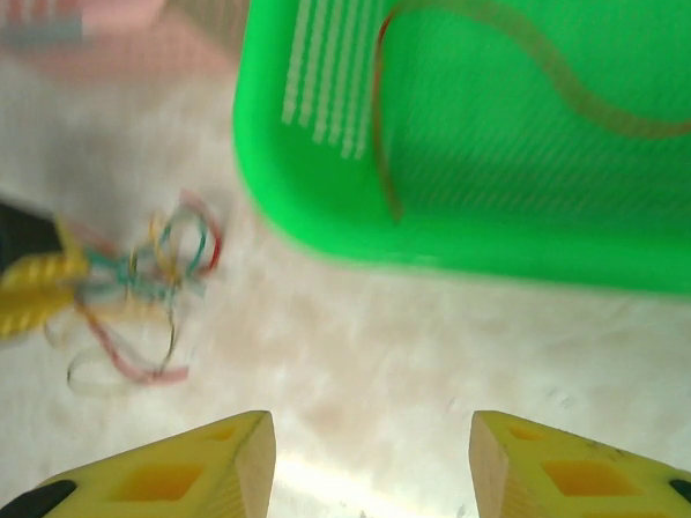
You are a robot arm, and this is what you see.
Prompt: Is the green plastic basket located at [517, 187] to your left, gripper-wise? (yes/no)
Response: no

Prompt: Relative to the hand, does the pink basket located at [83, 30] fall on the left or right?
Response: left

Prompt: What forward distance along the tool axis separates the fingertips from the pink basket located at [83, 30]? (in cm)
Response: 23.3

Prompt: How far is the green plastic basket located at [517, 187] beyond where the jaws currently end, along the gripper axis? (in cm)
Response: 16.9

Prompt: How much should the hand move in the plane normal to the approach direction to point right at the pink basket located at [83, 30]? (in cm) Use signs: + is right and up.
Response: [-17.0, 8.0]

